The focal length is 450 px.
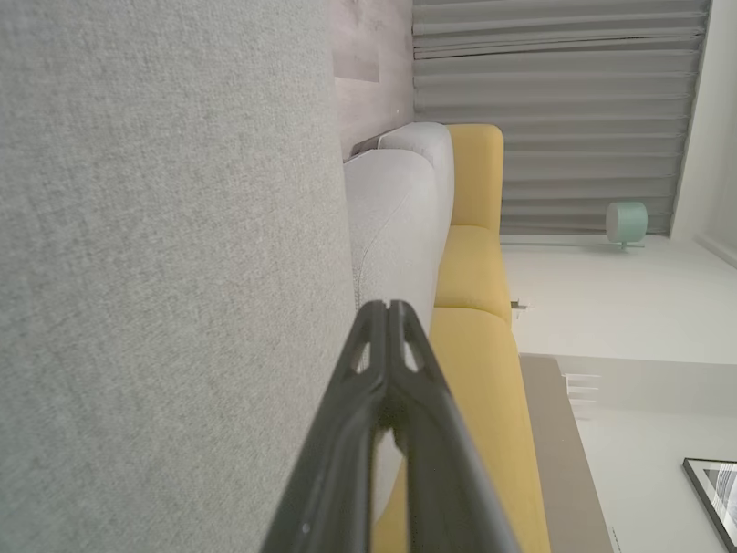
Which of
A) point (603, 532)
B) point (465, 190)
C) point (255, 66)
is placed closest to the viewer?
point (255, 66)

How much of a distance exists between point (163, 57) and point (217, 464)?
0.521 ft

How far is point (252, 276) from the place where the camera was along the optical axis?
21.3 cm

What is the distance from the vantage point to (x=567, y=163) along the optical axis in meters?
3.443

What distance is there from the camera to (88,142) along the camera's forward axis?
12.6 centimetres

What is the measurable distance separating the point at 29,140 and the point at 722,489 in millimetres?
2120

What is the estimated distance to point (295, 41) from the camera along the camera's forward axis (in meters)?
0.265

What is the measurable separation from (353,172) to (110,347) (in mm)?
1073

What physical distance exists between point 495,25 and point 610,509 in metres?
3.153

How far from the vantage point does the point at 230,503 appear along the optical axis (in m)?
0.198

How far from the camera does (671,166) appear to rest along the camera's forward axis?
325.2cm

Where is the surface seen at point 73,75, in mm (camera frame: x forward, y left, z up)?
(121, 80, 55)

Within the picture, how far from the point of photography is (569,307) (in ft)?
7.962

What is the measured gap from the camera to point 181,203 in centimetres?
16.4

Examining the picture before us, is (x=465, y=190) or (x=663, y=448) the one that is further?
(x=465, y=190)

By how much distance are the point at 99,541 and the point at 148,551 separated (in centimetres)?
2.4

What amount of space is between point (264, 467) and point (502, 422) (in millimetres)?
1060

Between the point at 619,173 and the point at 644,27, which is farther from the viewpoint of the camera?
the point at 619,173

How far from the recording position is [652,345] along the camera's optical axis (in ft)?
6.672

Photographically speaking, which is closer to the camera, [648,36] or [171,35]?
[171,35]

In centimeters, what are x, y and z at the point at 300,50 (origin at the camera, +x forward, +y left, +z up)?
(27.4, 4.2, 13.9)

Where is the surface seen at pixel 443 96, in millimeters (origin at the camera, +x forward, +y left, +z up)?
(3446, -585, 1400)

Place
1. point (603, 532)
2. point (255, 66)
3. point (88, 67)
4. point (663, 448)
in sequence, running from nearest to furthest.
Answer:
point (88, 67), point (255, 66), point (603, 532), point (663, 448)
